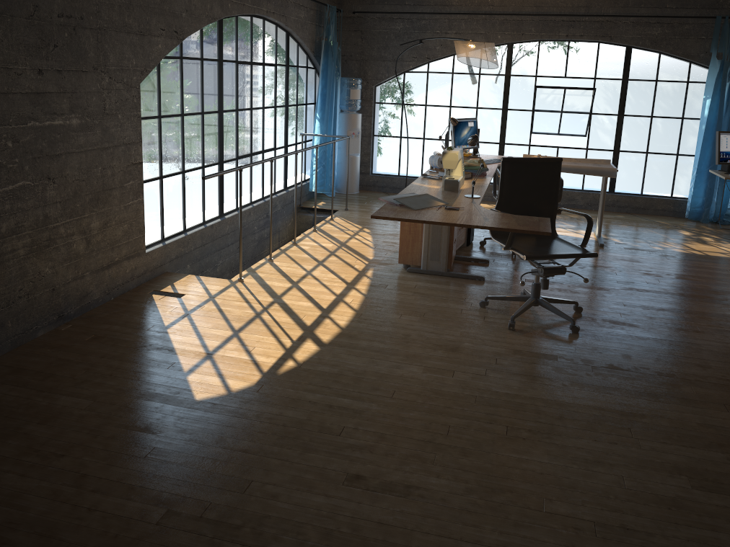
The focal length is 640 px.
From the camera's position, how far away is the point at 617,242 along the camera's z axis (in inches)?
245

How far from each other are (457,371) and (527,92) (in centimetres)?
1877

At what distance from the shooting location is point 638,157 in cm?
1661

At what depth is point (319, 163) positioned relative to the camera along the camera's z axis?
24.4ft

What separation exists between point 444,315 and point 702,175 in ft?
15.6

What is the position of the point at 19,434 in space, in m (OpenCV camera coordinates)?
(-1.41, 0.65, 2.66)

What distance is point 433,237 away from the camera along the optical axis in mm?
4886

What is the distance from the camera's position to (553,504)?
239 centimetres

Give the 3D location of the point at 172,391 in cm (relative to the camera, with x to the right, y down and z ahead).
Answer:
(-91, 55, 305)

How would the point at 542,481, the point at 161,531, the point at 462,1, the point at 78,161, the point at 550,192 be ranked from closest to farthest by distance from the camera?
1. the point at 161,531
2. the point at 542,481
3. the point at 78,161
4. the point at 550,192
5. the point at 462,1

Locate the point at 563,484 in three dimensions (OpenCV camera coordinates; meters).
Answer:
(0.75, 0.80, 2.50)

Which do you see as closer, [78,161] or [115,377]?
[115,377]

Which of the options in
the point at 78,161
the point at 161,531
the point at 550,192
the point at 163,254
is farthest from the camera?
the point at 163,254

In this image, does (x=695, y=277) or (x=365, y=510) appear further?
(x=695, y=277)

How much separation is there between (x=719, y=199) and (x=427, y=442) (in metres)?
6.00

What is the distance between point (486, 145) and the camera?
20.9 meters

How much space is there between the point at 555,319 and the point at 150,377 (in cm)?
249

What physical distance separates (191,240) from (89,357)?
186 cm

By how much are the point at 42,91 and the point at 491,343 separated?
2.84m

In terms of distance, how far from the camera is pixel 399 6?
767 centimetres

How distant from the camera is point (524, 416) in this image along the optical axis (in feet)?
9.74

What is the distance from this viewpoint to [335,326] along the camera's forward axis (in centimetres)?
390
